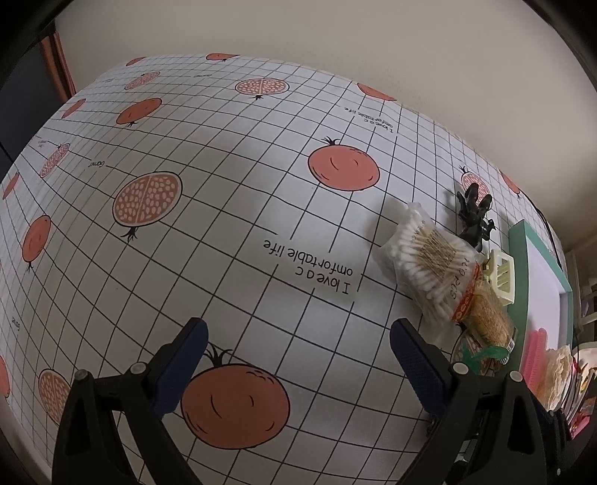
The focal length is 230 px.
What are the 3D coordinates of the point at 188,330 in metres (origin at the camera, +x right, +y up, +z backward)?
(-0.048, -0.032, -0.089)

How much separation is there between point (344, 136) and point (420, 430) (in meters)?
0.284

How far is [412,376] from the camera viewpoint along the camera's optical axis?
81 millimetres

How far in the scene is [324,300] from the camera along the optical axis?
5.93 inches

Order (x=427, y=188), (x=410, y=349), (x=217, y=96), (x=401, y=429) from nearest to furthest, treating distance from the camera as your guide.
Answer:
(x=410, y=349), (x=401, y=429), (x=427, y=188), (x=217, y=96)

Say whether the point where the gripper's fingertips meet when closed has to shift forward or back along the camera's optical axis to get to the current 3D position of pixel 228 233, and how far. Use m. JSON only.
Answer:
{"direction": "forward", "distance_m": 0.029}

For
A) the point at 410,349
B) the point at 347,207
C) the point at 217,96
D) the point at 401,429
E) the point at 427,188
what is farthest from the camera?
the point at 217,96

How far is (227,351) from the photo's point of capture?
13.0cm

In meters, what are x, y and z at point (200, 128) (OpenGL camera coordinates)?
(-0.103, 0.136, -0.200)

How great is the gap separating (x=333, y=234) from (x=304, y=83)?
0.248 metres

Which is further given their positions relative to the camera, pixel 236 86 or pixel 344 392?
pixel 236 86

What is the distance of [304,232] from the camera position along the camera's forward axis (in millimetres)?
168

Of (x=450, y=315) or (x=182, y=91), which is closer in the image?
(x=450, y=315)

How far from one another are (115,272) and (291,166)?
0.565 ft

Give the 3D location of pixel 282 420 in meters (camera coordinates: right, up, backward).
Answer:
(-0.010, -0.103, -0.117)

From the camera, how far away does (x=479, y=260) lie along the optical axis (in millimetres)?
150

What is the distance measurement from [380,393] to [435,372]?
0.083 metres

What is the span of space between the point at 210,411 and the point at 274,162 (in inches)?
7.89

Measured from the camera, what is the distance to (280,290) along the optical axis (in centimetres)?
14.9

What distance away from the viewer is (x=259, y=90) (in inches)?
9.41

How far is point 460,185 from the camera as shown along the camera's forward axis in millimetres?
223

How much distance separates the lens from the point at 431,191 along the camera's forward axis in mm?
207

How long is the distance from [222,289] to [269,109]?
206mm

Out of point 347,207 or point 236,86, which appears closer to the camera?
point 347,207

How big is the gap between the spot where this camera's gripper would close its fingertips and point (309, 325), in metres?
0.018

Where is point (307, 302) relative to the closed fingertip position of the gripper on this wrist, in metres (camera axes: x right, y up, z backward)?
(0.007, 0.005, -0.018)

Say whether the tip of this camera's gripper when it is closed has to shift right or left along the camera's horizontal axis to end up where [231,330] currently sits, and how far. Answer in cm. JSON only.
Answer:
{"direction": "left", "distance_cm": 4.2}
